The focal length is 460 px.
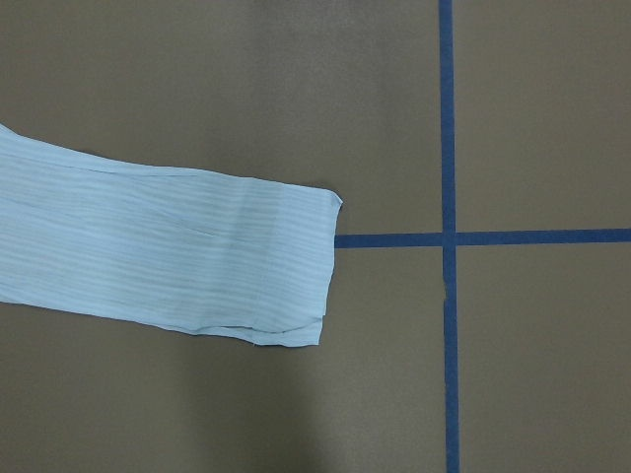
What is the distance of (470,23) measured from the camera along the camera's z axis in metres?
0.341

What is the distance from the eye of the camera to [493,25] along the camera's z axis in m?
0.340

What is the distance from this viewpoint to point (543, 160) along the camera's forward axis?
1.115ft

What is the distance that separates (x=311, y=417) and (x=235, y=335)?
0.277 feet

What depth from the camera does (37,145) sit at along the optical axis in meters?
0.345

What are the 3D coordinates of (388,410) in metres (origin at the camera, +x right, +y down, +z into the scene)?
(0.054, 0.132, 0.343)

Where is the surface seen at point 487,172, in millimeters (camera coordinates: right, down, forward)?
(127, -46, 340)

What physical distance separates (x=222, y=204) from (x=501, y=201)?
20.8cm

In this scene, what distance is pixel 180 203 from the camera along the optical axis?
0.342 metres

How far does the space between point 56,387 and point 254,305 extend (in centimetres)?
16.5

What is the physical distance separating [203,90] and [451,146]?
0.191 metres

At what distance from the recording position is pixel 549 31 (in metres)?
0.339

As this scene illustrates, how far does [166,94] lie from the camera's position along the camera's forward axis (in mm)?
345

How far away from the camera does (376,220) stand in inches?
13.49

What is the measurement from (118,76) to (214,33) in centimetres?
7.9

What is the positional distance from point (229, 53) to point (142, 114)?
0.080m

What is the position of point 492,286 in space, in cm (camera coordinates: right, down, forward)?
(13.1, 3.8, 34.1)

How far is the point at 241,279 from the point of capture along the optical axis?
34.1 cm
